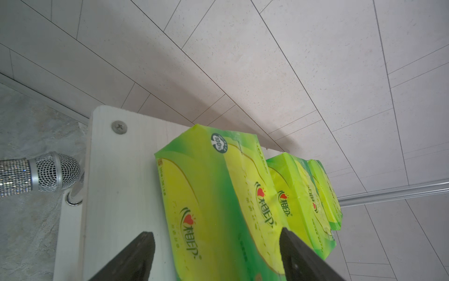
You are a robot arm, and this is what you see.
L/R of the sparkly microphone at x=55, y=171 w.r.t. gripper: left
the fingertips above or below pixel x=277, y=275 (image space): above
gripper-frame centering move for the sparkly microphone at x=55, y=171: left: 211 mm and down: 30 mm
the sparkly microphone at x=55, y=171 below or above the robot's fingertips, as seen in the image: above
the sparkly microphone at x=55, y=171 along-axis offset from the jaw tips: 104 mm
